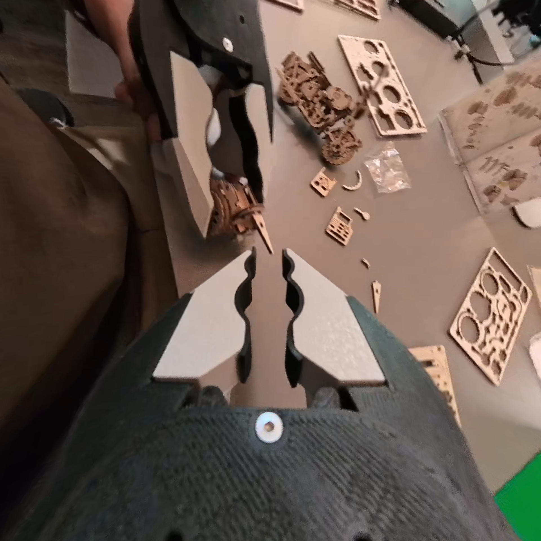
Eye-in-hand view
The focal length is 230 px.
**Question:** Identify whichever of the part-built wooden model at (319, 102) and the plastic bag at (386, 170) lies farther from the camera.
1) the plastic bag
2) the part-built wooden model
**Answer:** 1)

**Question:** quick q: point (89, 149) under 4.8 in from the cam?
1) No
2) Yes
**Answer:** 1)

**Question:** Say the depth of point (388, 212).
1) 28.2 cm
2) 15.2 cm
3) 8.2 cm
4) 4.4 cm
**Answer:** 1)

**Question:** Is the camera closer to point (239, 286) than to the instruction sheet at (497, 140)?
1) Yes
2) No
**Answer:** 1)

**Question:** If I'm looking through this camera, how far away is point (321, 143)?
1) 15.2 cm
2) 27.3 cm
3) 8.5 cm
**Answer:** 2)

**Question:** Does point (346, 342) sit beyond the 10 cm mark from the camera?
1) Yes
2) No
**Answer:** 2)

